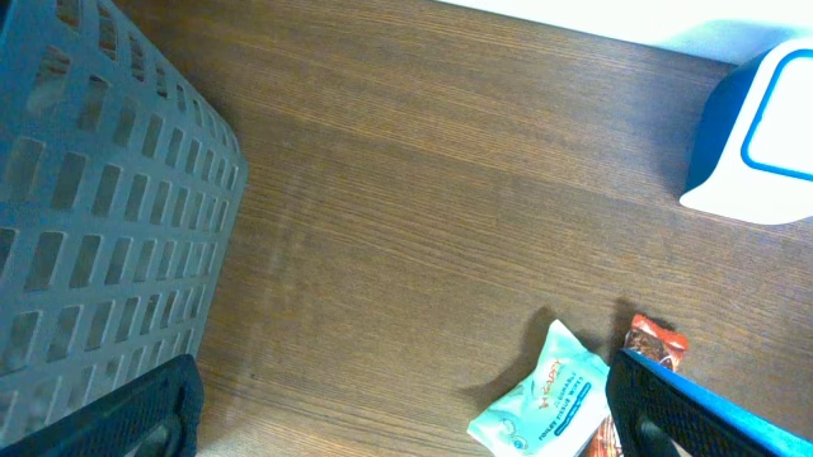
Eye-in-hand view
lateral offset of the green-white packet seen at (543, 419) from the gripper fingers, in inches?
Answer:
right by 4.4
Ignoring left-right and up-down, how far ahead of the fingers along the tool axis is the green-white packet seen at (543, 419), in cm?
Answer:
16.6
